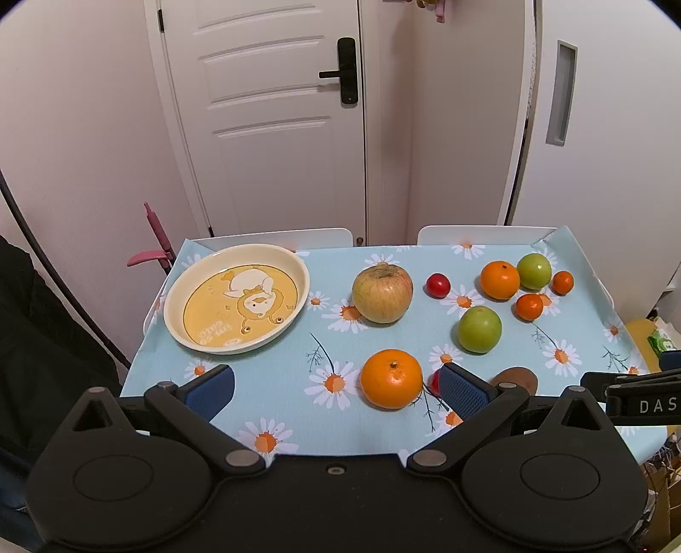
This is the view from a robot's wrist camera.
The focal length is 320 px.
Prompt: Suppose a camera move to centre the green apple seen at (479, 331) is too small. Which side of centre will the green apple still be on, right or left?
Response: right

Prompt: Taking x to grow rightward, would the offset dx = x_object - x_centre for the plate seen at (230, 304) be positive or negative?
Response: negative

